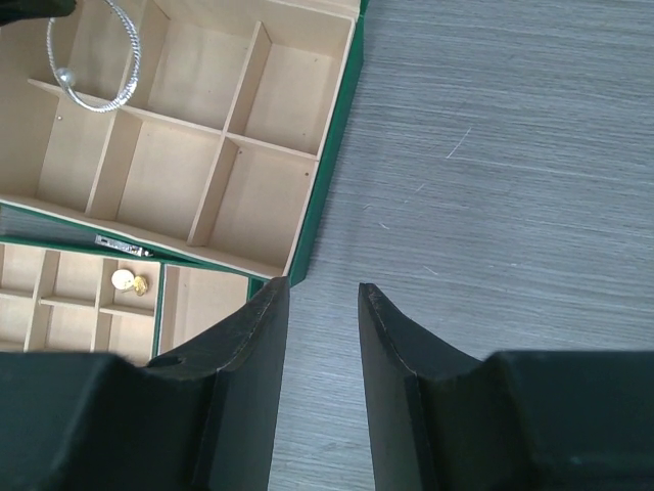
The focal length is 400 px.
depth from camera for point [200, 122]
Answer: 30 cm.
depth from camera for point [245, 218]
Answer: 30 cm.
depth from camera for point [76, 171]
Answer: 31 cm.
